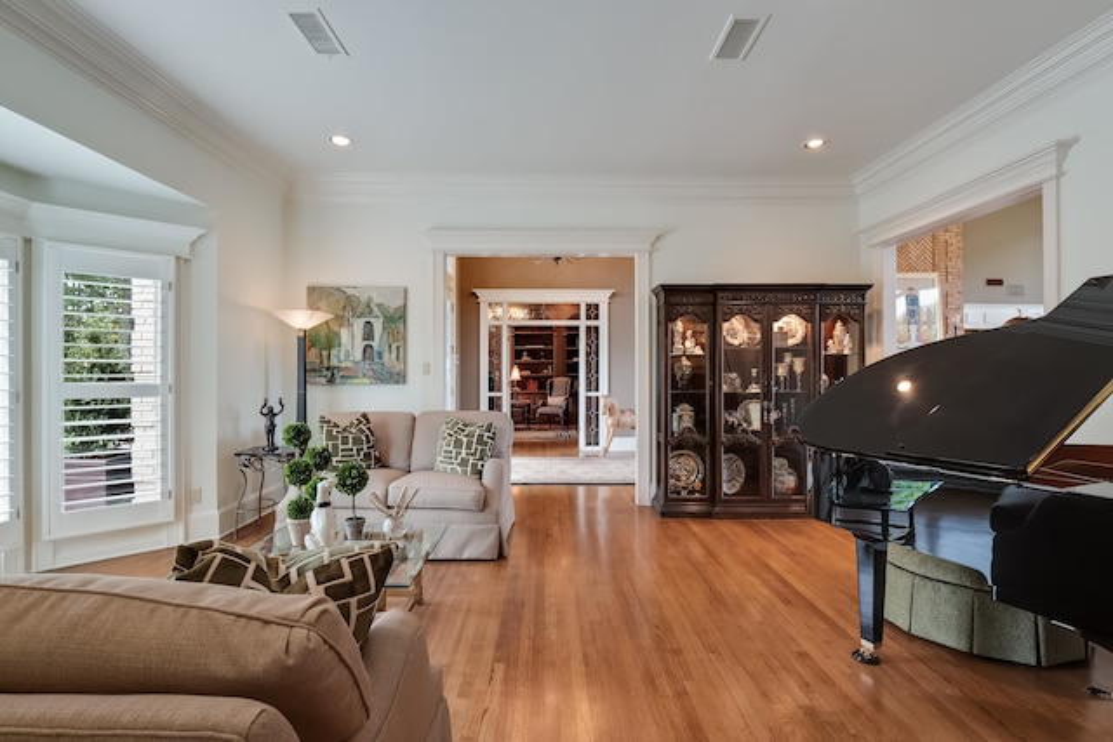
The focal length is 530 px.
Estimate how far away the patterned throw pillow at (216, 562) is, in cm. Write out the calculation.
Edge pixels: (170, 568), (273, 580)
Physical size ≈ 22.8 cm
Size in pixels = √((273 - 170)² + (580 - 568)²) = 104 px
Depth = focal length × physical size / size in pixels = 530 × 22.8 / 104 = 116.2 cm
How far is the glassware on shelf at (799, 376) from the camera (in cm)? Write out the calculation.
Edge pixels: (798, 356), (798, 391)
Physical size ≈ 30.8 cm
Size in pixels = 391 - 356 = 35 px
Depth = focal length × physical size / size in pixels = 530 × 30.8 / 35 = 466.4 cm
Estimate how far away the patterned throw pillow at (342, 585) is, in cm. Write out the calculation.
Edge pixels: (275, 580), (387, 579)
Physical size ≈ 25.8 cm
Size in pixels = √((387 - 275)² + (580 - 579)²) = 112 px
Depth = focal length × physical size / size in pixels = 530 × 25.8 / 112 = 122.1 cm
